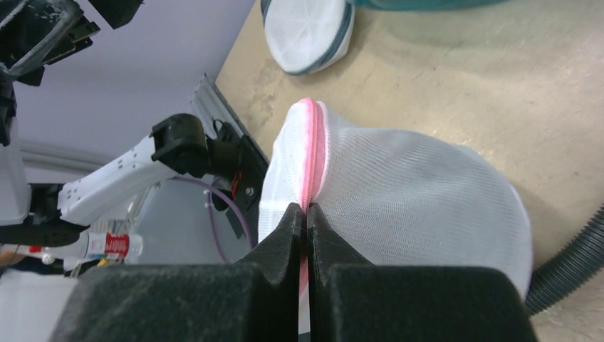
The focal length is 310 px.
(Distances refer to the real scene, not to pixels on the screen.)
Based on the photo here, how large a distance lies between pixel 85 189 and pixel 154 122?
31.2cm

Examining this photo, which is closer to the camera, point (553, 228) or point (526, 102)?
point (553, 228)

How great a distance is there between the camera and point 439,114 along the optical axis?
1.077 ft

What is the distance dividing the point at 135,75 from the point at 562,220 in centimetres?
76.0

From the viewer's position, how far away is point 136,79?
2.211ft

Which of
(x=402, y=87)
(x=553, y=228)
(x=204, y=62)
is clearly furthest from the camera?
(x=204, y=62)

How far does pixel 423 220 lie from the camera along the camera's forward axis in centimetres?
15.7

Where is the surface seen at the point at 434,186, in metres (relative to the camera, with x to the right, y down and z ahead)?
(0.069, 0.005, 0.167)

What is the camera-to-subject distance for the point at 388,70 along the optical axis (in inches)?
15.08

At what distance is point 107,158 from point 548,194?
0.850 m

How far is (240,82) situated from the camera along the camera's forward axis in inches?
24.81

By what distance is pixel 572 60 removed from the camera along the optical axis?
0.838ft

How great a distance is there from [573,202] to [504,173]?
2.10 inches

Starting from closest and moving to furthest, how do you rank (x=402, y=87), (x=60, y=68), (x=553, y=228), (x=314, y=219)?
(x=314, y=219) → (x=553, y=228) → (x=402, y=87) → (x=60, y=68)

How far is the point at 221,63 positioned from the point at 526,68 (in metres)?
0.643

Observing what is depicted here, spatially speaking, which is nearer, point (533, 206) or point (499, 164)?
point (533, 206)

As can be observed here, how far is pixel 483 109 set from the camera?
0.978 ft

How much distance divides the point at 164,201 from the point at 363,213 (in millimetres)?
743

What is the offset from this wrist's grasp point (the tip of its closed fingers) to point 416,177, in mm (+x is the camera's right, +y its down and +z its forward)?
(60, -15, 16)

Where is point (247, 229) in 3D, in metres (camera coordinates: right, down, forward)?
(-0.099, 0.088, 0.508)

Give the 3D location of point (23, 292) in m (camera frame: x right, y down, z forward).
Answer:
(-2.154, 0.879, 2.315)

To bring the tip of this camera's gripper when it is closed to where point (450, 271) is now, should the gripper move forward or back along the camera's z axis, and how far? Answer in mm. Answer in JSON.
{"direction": "back", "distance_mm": 116}

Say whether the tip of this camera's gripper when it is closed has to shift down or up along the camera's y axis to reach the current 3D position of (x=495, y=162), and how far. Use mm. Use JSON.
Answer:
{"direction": "up", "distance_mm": 28}

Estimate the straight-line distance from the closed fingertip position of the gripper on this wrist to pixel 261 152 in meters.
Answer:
0.408

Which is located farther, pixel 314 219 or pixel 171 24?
pixel 171 24

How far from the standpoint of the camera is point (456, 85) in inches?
12.61

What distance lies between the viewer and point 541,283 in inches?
8.94
